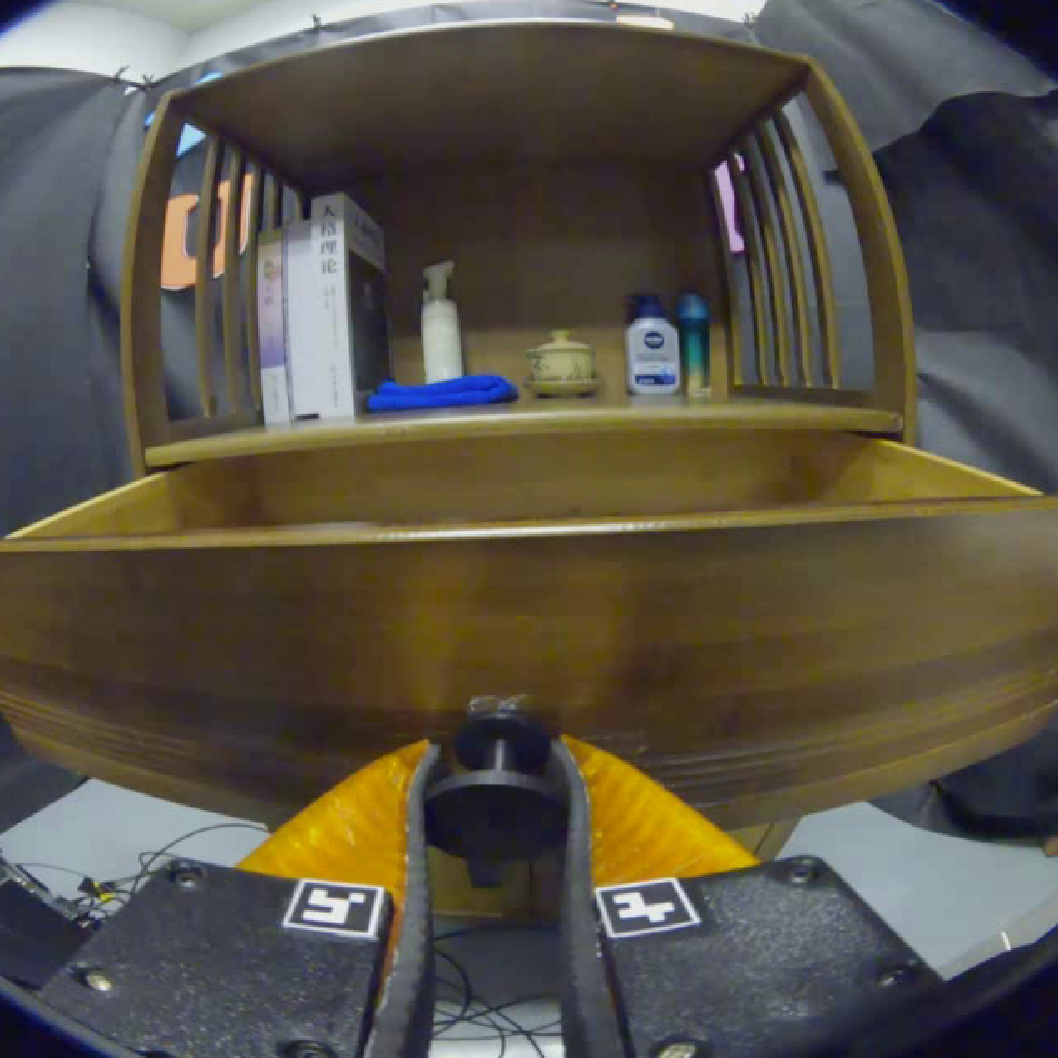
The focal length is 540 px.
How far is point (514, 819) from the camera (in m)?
0.10
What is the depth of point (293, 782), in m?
0.15
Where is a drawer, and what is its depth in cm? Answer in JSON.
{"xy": [789, 608], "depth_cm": 13.9}
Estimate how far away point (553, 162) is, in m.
0.49
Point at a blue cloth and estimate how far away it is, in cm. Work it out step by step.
Pixel: (469, 391)
Edge pixels: (369, 397), (513, 387)
Size in the image = sqrt((513 - 369)^2 + (397 - 387)^2) = 144 px
Actual size ≈ 13.6 cm
Distance = focal length * actual size / size in the image = 540 * 13.6 / 144 = 51.0 cm
